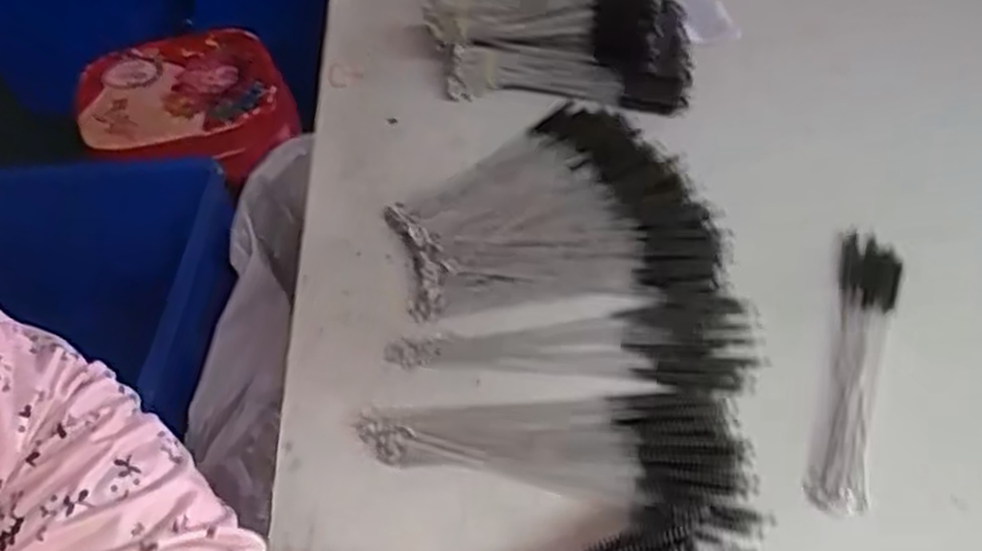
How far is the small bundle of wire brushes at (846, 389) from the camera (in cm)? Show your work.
Opposite edges: (873, 235), (832, 513)
True span ~ 16.4 cm
Apparent span = sqrt((873 - 832)**2 + (513 - 235)**2) = 281 px
Focal length ~ 780 px
Distance = focal length * true span / apparent span = 780 * 16.4 / 281 = 45.5 cm
